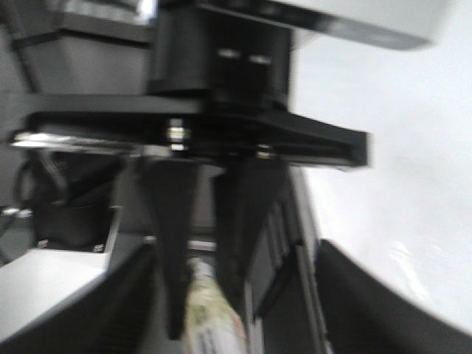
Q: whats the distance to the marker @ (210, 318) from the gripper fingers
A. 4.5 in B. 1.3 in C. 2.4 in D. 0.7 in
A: D
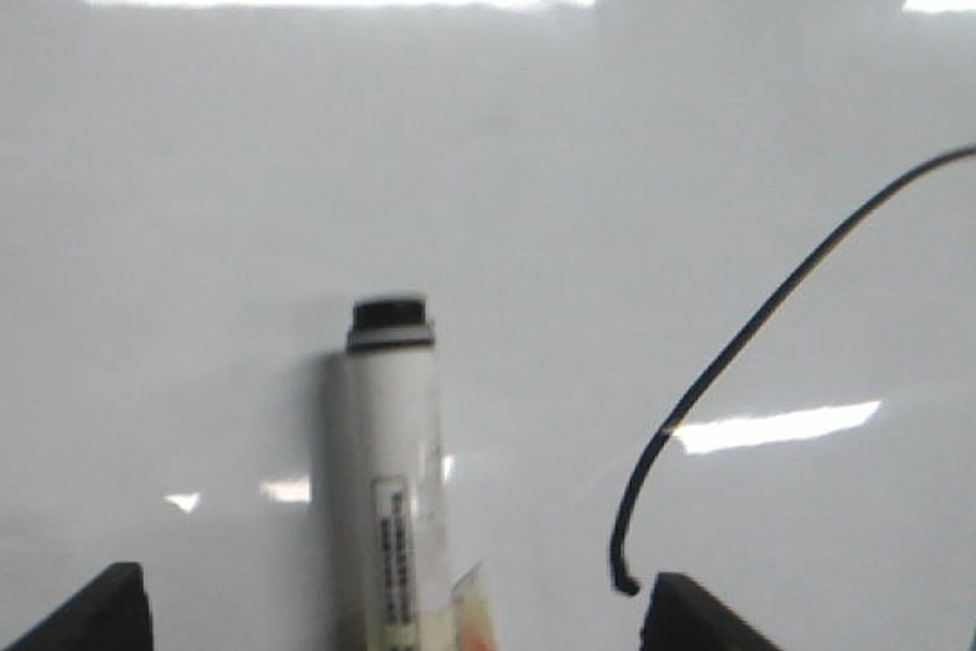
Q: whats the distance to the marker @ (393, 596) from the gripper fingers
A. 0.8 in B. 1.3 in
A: B
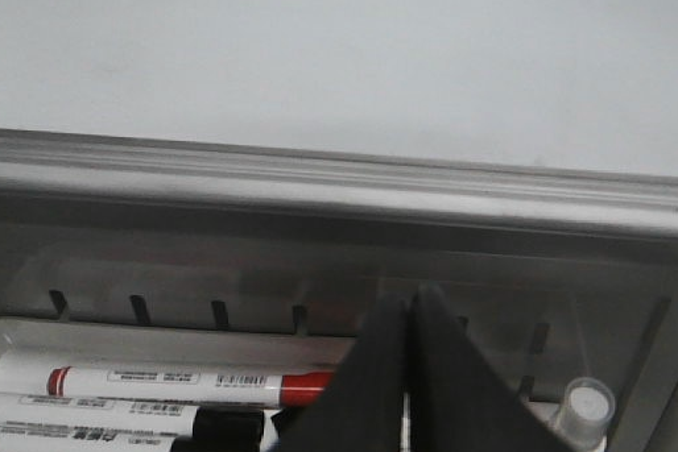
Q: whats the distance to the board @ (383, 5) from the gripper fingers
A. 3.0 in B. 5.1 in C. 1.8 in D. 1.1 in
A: B
